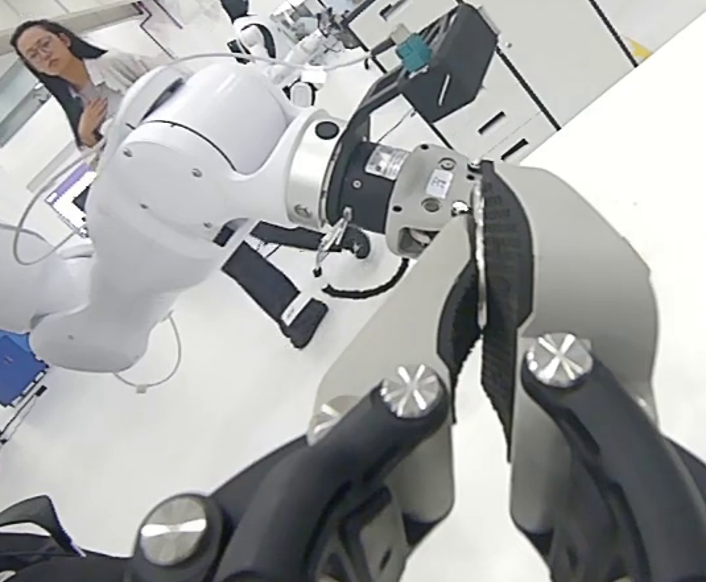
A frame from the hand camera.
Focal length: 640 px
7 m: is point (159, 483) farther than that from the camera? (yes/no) No
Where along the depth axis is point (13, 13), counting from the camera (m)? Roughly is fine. About 6.2 m
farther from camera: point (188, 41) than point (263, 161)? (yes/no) Yes
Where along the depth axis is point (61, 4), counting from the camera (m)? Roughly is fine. About 6.2 m
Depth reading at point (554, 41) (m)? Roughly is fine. About 2.1 m
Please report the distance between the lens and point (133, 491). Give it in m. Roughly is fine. About 3.0 m
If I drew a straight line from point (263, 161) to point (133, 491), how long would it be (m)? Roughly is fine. About 2.9 m
